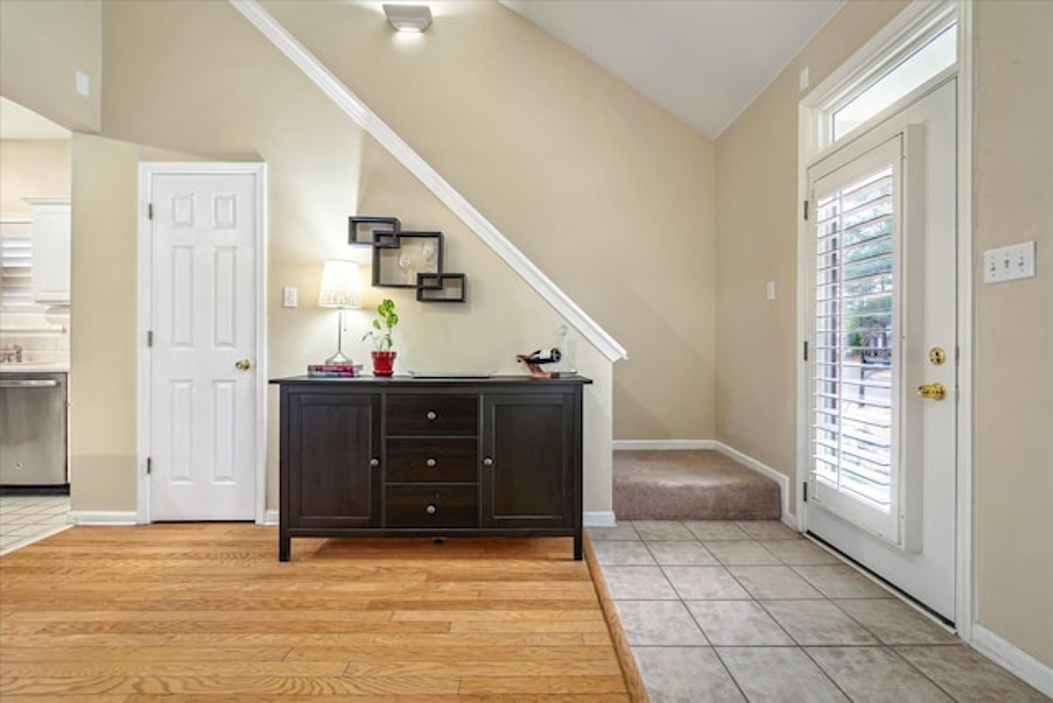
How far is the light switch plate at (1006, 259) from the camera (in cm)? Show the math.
Edges: (983, 267), (1036, 258)
Actual span ~ 17.3 cm
Span in pixels = sqrt((1036 - 983)**2 + (267 - 258)**2) = 54 px
Focal length ~ 520 px
Depth = focal length * actual span / span in pixels = 520 * 17.3 / 54 = 166.6 cm
